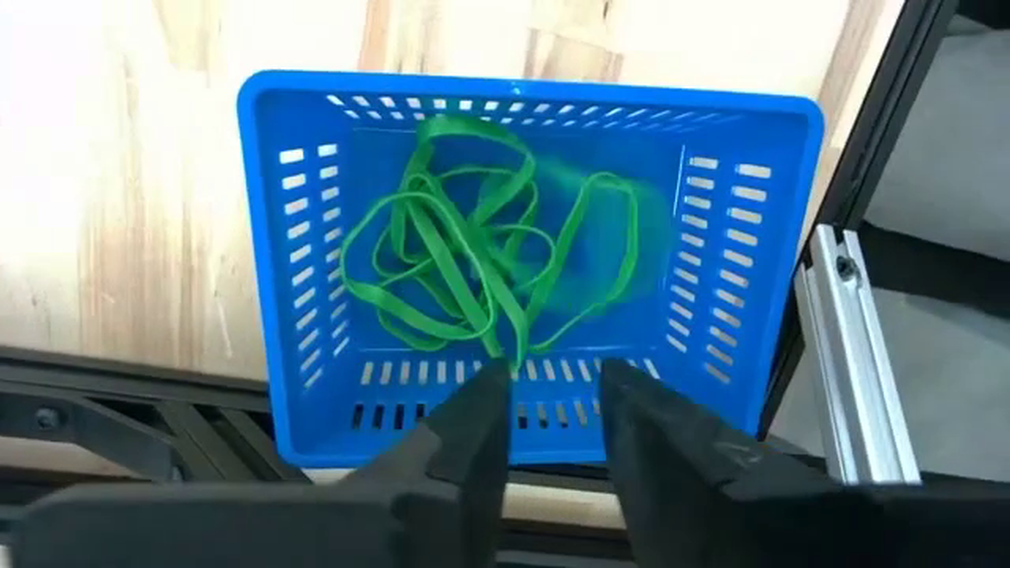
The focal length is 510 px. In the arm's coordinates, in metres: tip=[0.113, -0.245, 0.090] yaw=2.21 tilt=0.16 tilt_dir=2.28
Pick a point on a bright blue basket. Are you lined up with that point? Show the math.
Bright blue basket: pixel (300, 237)
Spot straight below the gripper: (500, 262)
Offset right in the picture: about -0.062 m
Offset up in the picture: about 0.019 m
Picture right, in the arm's axes = (cos(yaw), sin(yaw)) = (cos(2.21), sin(2.21)) = (-0.597, 0.803)
Picture up, in the arm's axes = (-sin(yaw), cos(yaw)) = (-0.803, -0.597)
Move = offset right * picture right + offset up * picture up = -0.062 * (-0.597, 0.803) + 0.019 * (-0.803, -0.597) = (0.022, -0.061) m
New position = tip + move = (0.113, -0.245) + (0.022, -0.061) = (0.135, -0.306) m
Length of the move = sqrt(0.022^2 + (-0.061)^2) = 0.065 m
Lined up (within 0.02 m)? 0.065 >= 0.02, so no
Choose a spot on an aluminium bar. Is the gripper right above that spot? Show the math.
Aluminium bar: pixel (843, 347)
Spot straight below the gripper: (500, 262)
Offset right in the picture: about 0.124 m
Offset up in the picture: about -0.030 m
Picture right, in the arm's axes = (cos(yaw), sin(yaw)) = (cos(2.21), sin(2.21)) = (-0.597, 0.803)
Picture up, in the arm's axes = (-sin(yaw), cos(yaw)) = (-0.803, -0.597)
Move = offset right * picture right + offset up * picture up = 0.124 * (-0.597, 0.803) + (-0.030) * (-0.803, -0.597) = (-0.050, 0.117) m
New position = tip + move = (0.113, -0.245) + (-0.050, 0.117) = (0.063, -0.128) m
Length of the move = sqrt((-0.050)^2 + 0.117^2) = 0.127 m
Lined up (within 0.02 m)? 0.127 >= 0.02, so no
